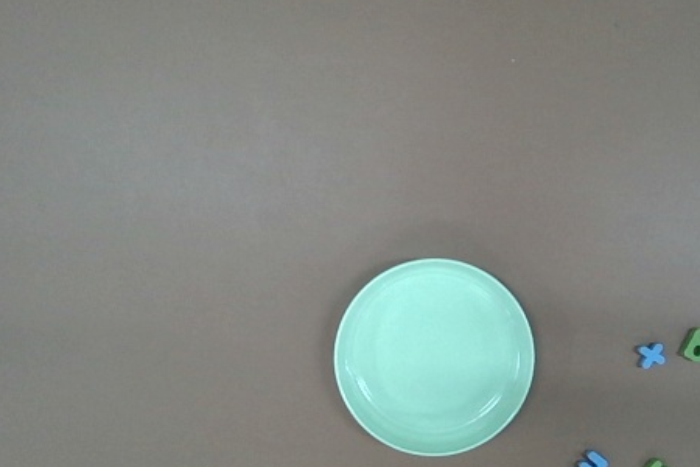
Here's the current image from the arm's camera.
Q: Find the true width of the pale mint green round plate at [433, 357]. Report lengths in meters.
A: Best guess: 0.202 meters.
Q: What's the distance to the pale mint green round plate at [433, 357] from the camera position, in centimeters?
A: Approximately 62.4 centimeters.
